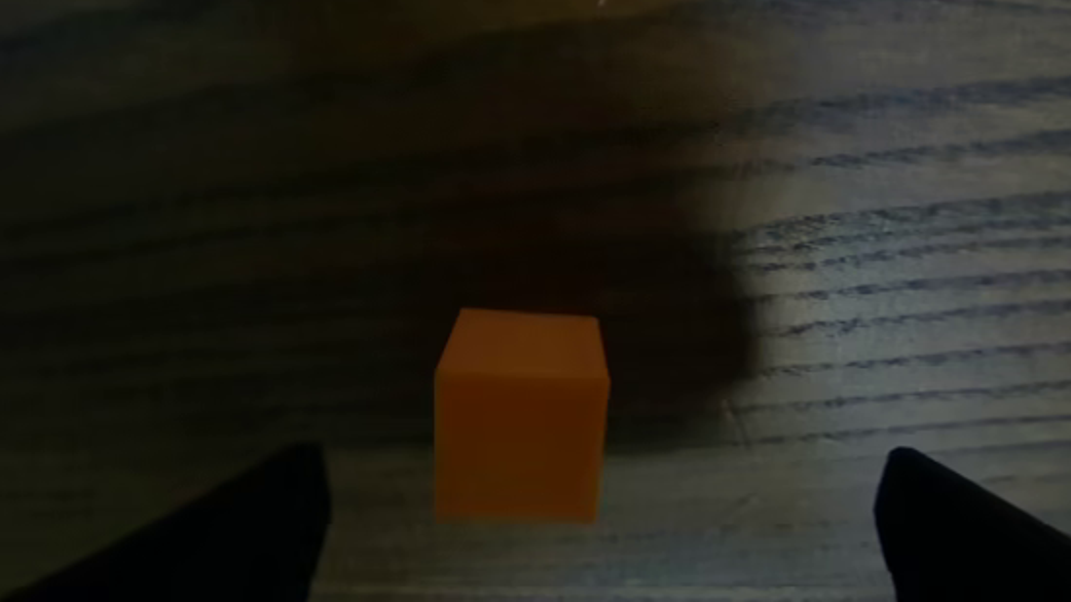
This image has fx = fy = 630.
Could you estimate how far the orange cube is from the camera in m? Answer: 0.094 m
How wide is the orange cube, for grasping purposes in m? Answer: 0.025 m
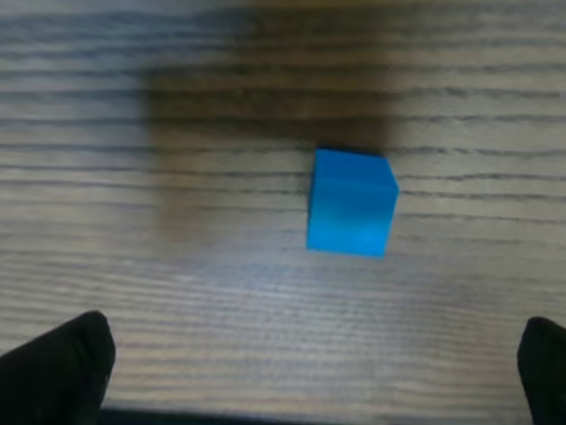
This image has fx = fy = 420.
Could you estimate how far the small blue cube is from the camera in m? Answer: 0.135 m
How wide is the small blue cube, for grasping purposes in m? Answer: 0.027 m
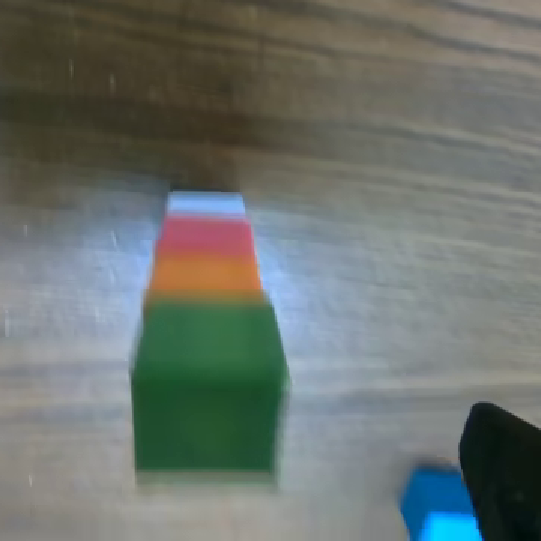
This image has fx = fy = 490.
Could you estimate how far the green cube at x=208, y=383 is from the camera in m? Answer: 0.081 m
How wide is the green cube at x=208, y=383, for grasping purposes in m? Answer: 0.025 m
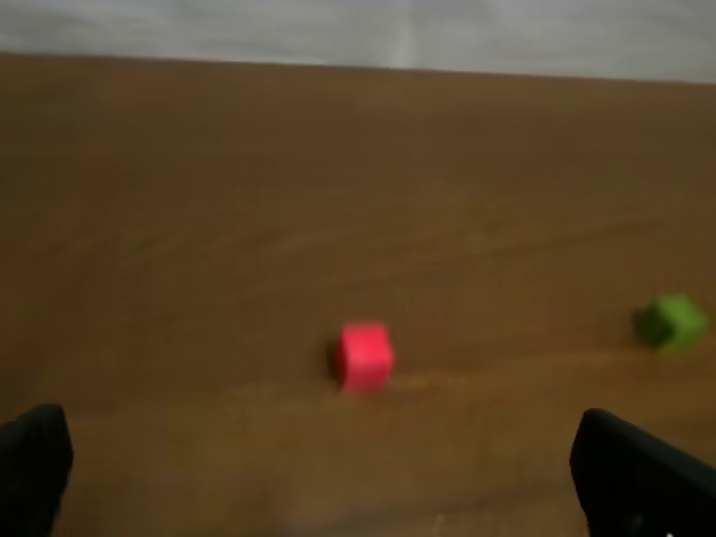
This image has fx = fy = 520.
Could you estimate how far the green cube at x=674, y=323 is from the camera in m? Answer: 0.352 m
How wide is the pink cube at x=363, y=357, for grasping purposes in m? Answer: 0.030 m
